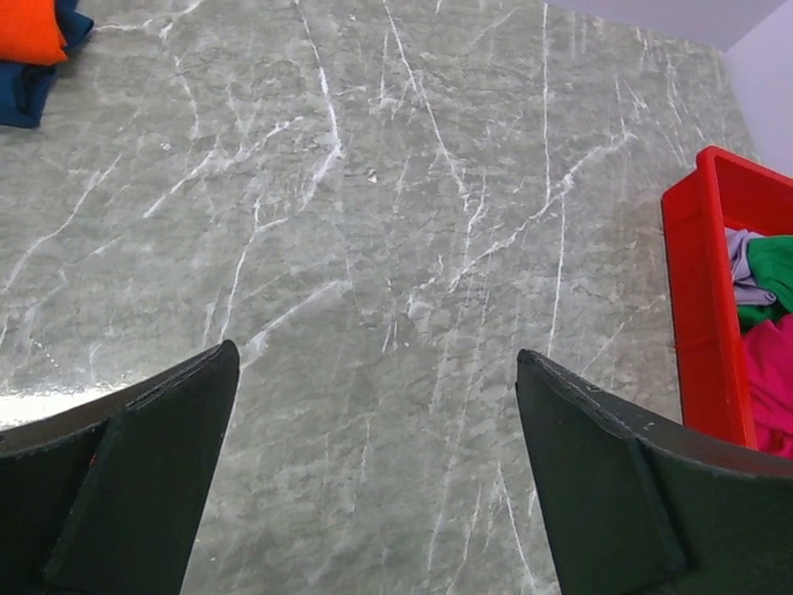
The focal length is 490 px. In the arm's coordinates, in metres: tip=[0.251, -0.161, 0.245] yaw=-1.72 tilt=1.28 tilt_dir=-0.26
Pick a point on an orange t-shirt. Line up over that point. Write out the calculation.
Orange t-shirt: pixel (31, 37)
Going straight down, the gripper lands at: (270, 433)
Offset right in the image ≈ -0.201 m
Offset up in the image ≈ 0.254 m
Image right, in the arm's axes = (cos(yaw), sin(yaw)) = (cos(-1.72), sin(-1.72)) = (-0.149, -0.989)
Image up, in the arm's axes = (-sin(yaw), cos(yaw)) = (0.989, -0.149)
Move = offset right × image right + offset up × image up = -0.201 × (-0.149, -0.989) + 0.254 × (0.989, -0.149) = (0.281, 0.161) m
New position = tip + move = (0.251, -0.161) + (0.281, 0.161) = (0.532, 0.000) m
Distance to move = √(0.281² + 0.161²) = 0.324 m
Lined up already (within 0.02 m)? 0.324 ≥ 0.02, so no
